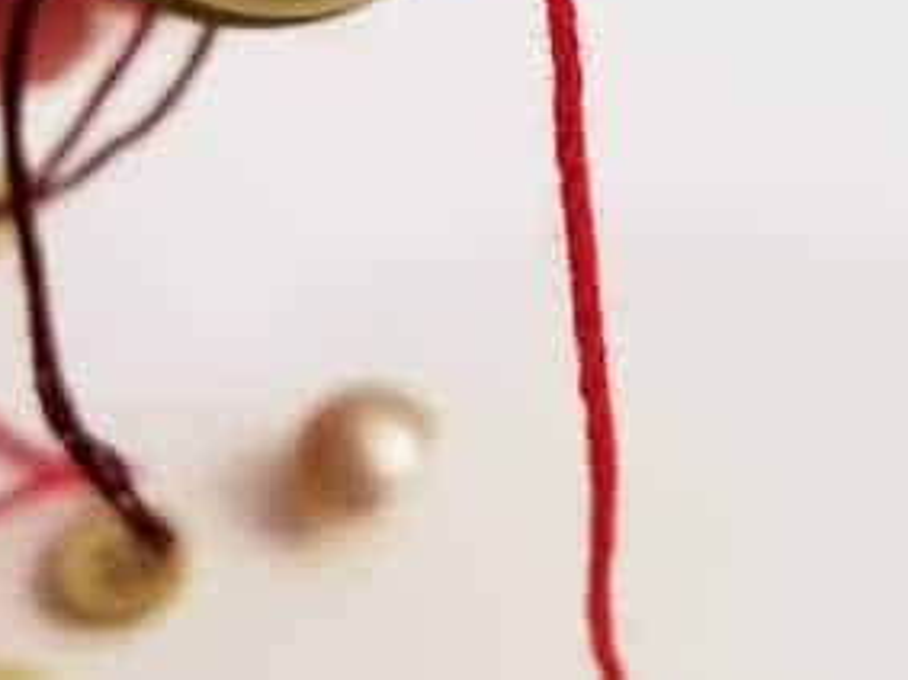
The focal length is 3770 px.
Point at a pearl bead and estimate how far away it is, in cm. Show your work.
Position in the image: (360, 450)
Endpoints: (299, 501), (421, 405)
Apparent size = √((421 - 299)² + (501 - 405)²) = 155 px
Actual size ≈ 1.0 cm
Distance = focal length × actual size / apparent size = 3770 × 1.0 / 155 = 24.3 cm
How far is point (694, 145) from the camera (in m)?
0.282
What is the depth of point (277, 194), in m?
0.281
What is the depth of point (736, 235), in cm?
27.3
